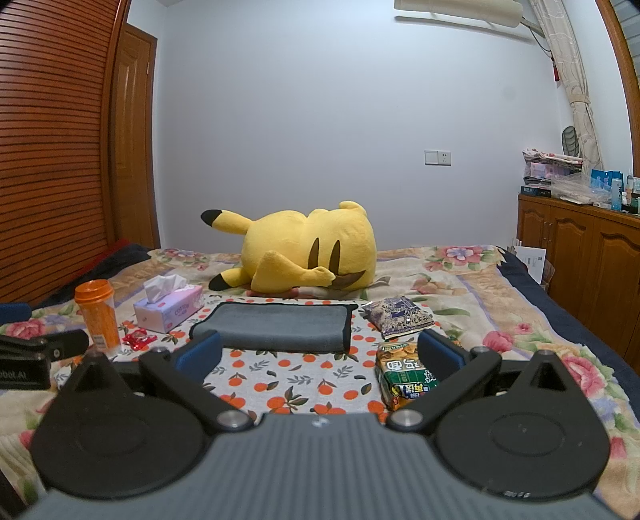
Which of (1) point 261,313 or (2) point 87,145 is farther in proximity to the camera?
(2) point 87,145

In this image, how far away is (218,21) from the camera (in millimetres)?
1557

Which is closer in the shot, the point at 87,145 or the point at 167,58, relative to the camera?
the point at 87,145

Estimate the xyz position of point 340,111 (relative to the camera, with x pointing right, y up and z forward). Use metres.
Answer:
(0.117, 0.940, 1.680)

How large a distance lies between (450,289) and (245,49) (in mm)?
1973

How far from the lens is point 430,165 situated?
1698 mm

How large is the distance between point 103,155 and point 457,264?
55.49 inches

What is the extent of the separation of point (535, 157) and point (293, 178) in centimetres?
158.4

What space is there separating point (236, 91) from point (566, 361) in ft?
7.05

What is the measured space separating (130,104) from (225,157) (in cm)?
85.2

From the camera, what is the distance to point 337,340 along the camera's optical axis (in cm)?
49.3

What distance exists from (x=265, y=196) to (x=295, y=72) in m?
0.86

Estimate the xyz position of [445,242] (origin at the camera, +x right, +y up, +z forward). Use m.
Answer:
(0.799, 0.132, 1.809)

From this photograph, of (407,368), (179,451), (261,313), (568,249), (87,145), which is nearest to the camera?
(179,451)

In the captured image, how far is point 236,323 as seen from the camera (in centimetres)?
58.0

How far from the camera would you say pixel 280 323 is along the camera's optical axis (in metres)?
0.58

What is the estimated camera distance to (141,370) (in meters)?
0.07

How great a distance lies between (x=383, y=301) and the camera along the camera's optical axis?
618 millimetres

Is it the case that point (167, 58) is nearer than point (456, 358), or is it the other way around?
point (456, 358)

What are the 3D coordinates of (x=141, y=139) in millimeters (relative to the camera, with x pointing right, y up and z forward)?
(-1302, 883, 1712)

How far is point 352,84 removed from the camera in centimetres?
162.2

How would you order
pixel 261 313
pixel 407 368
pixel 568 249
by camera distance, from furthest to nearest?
pixel 568 249 > pixel 261 313 > pixel 407 368

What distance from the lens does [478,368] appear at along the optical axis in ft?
0.24
